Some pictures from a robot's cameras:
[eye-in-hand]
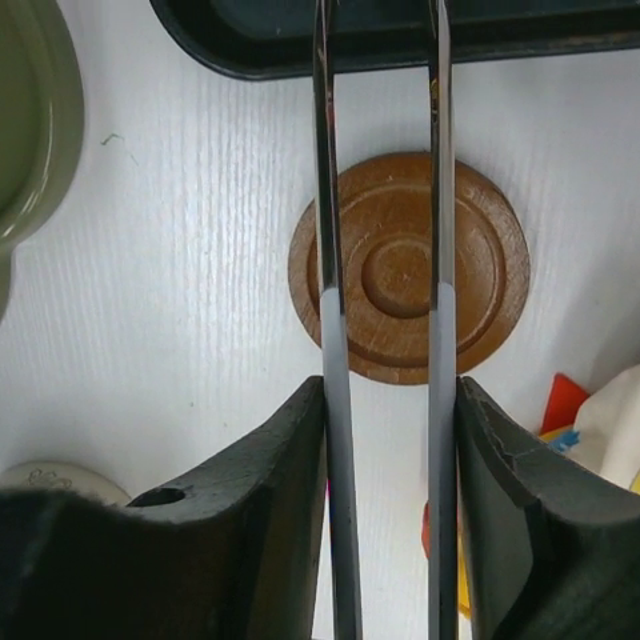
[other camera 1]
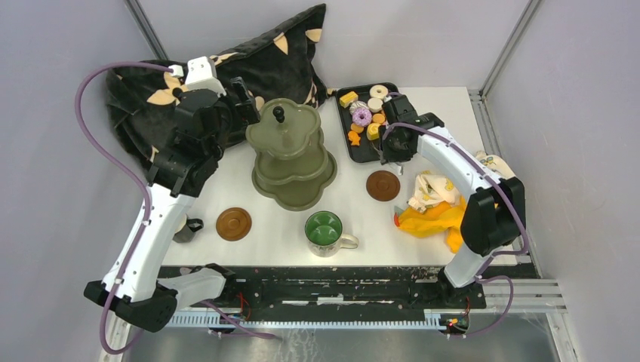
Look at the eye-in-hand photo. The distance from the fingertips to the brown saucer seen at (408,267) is 12 cm.
